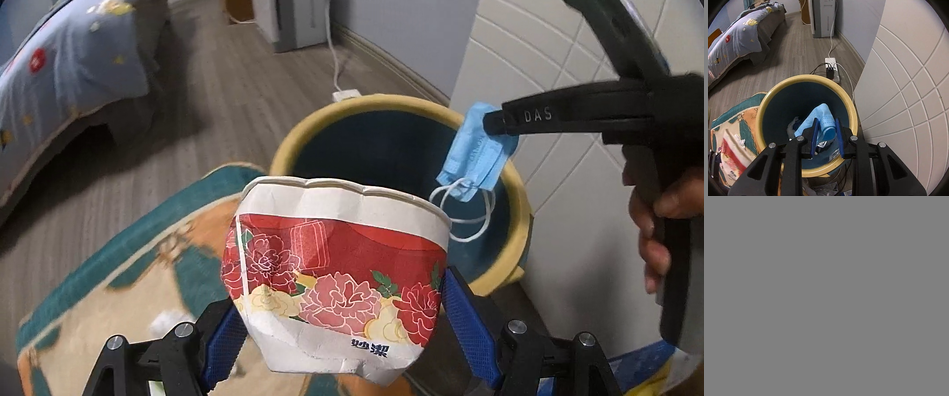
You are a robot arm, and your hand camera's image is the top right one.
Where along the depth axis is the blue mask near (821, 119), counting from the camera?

Depth: 0.117 meters.

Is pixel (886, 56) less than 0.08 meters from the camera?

no

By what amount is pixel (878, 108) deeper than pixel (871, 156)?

Looks like 0.213 meters.

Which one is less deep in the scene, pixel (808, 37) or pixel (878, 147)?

Pixel (878, 147) is in front.

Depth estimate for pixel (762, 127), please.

It's 0.191 meters away.

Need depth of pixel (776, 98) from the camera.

It's roughly 0.243 meters from the lens.

